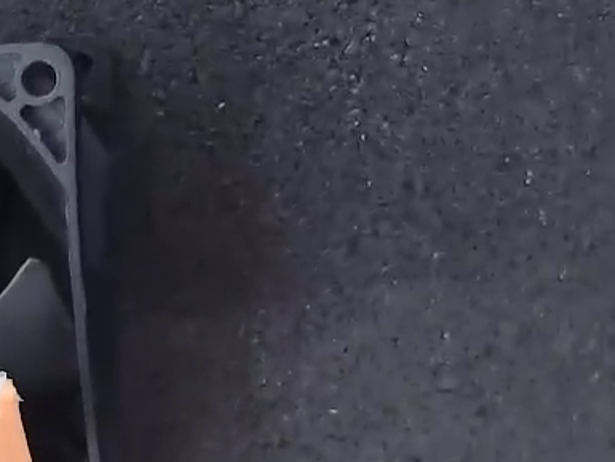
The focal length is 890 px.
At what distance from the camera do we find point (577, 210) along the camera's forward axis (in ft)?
0.49

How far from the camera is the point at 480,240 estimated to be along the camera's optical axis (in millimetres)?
150

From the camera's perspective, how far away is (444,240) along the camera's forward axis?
14.9 centimetres

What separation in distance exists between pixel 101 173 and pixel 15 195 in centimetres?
2.3

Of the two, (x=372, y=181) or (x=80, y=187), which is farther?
(x=372, y=181)

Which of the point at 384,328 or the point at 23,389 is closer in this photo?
the point at 23,389

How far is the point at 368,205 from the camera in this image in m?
0.15

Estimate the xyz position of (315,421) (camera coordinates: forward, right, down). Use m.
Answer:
(0.154, 0.001, 0.034)

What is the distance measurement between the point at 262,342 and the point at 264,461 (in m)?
0.02

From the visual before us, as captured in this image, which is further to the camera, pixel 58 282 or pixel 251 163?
pixel 251 163

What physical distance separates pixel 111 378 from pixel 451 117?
0.241 ft

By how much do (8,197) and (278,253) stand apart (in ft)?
0.16

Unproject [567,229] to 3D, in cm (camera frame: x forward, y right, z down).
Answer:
(15.0, 4.6, -0.1)

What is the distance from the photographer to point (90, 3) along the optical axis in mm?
135

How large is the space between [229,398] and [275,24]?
65 millimetres

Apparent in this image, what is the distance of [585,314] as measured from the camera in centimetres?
15.4

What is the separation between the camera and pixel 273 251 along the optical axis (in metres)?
0.15

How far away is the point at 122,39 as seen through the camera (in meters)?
0.14

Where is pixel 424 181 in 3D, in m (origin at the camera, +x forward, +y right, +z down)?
(0.146, 0.019, -0.008)

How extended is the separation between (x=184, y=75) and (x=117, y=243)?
3.0 cm

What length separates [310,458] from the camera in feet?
0.51
